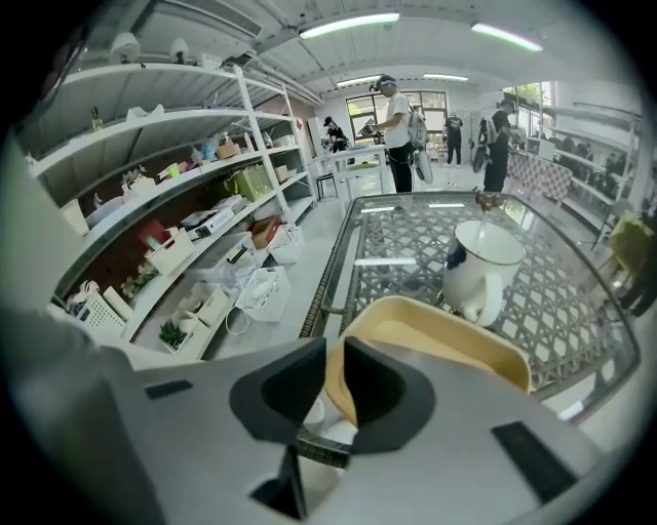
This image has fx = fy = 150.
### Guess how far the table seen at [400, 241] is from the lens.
31.6 centimetres

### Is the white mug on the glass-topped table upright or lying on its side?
Upright

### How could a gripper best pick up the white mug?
Grip it gently by the handle

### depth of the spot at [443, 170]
318.4 centimetres

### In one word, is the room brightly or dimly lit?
Brightly

